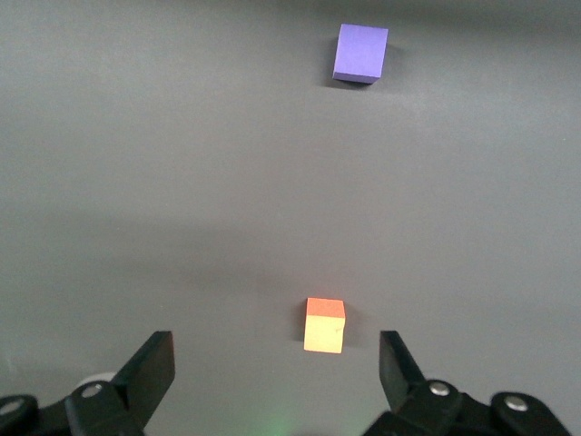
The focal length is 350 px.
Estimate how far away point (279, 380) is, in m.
0.644
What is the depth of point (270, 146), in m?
0.550
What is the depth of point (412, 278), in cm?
58.4
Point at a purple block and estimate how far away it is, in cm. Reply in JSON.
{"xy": [360, 54], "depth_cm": 46.4}
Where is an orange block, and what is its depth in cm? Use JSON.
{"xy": [324, 326], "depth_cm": 55.0}
